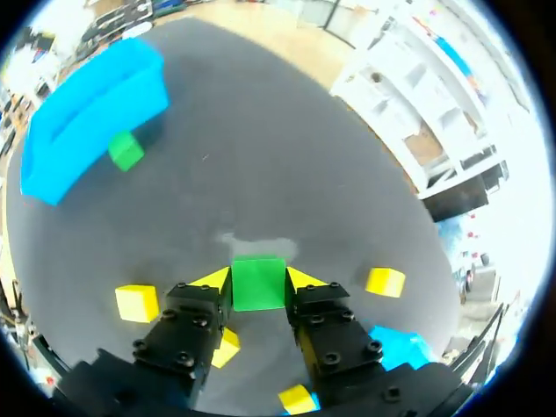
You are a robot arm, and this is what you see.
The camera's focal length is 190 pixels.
Is the green cube seen at (257, 283) more distant from the camera than 20 centimeters? Answer yes or no.
No

How far away does the spot at (327, 104) sit from the point where this was shot (centimetres)? Roughly is fine.
24 centimeters

hey which is further back, the spot at (371, 63) or the spot at (301, 276)
The spot at (371, 63)

Depth to the spot at (255, 83), please. (Unit: centimetres) Roughly is fine.
22 centimeters

